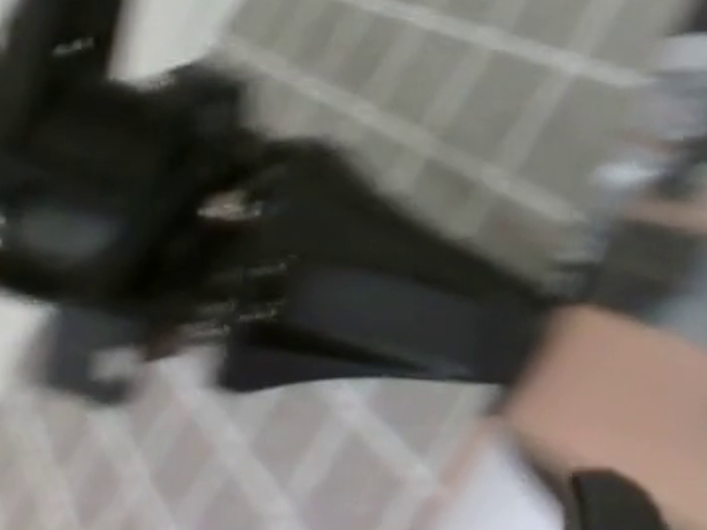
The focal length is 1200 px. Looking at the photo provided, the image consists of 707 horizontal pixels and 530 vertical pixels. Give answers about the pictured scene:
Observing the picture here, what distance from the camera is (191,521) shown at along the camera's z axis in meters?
0.399

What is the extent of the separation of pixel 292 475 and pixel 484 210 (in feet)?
0.324

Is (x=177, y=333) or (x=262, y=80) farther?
(x=262, y=80)

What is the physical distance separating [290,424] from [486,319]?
122 millimetres

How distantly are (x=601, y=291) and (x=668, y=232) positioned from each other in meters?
0.020

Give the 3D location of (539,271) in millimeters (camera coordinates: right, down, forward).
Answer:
(49, 2, 318)

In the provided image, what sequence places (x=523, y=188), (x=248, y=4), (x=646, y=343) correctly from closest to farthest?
1. (x=646, y=343)
2. (x=523, y=188)
3. (x=248, y=4)

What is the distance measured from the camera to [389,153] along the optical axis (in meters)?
0.405

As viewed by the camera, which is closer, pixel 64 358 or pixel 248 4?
pixel 64 358

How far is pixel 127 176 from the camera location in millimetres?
257

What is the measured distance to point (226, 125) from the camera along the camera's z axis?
277 mm

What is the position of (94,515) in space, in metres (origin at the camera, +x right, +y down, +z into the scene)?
(-0.097, 0.094, 0.454)

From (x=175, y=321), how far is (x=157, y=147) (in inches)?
1.57

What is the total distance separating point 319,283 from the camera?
0.268m

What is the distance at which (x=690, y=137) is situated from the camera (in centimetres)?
27.1

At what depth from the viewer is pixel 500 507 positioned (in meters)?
0.268

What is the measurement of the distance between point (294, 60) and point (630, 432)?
29.3 centimetres

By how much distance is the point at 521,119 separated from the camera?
0.354 metres

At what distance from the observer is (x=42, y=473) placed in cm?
50.9

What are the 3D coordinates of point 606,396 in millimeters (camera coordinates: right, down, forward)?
(53, 27, 251)

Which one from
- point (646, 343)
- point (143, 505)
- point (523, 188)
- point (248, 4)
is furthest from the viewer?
point (248, 4)

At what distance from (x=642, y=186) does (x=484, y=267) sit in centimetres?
4.1

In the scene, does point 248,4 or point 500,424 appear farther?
point 248,4
